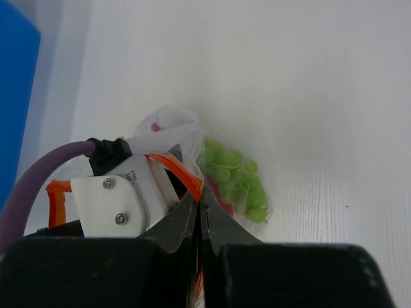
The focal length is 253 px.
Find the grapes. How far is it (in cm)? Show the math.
Pixel: (235, 176)
Edges: (216, 141), (261, 223)
Apparent size = √((261 - 216)² + (223 - 141)²) = 94 px
Actual size ≈ 11.9 cm
Depth = focal length × actual size / apparent size = 253 × 11.9 / 94 = 32.0 cm
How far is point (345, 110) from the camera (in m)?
0.323
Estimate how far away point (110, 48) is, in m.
0.403
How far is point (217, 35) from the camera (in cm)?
37.0
